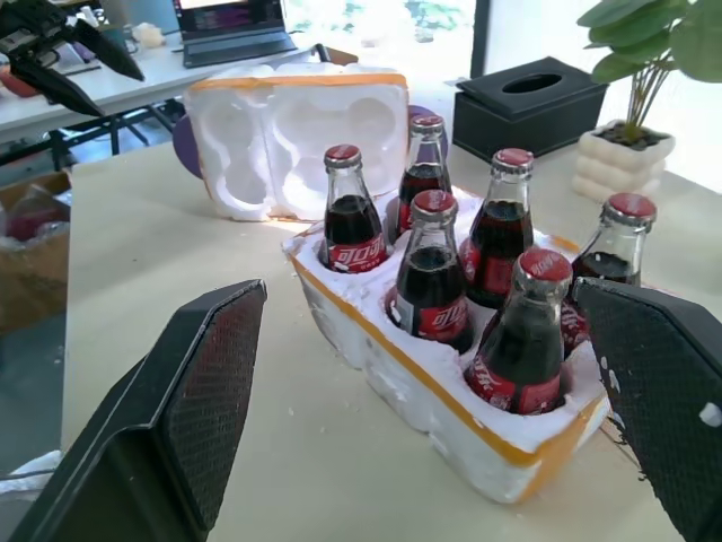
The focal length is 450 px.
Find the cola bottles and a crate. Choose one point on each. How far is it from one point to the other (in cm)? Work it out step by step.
Cola bottles: at (436, 282), depth ≈ 28.3 cm
Crate: at (440, 391), depth ≈ 27.2 cm
Offset in the image plane ≈ 6.6 cm
Depth offset = 28.3 - 27.2 = 1.1 cm
Total distance = sqrt(offset in the image plane^2 + depth offset^2) = sqrt(6.6^2 + 1.1^2) = 6.7 cm
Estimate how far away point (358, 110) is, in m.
0.489
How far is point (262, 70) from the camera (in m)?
0.492
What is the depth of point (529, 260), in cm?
22.9
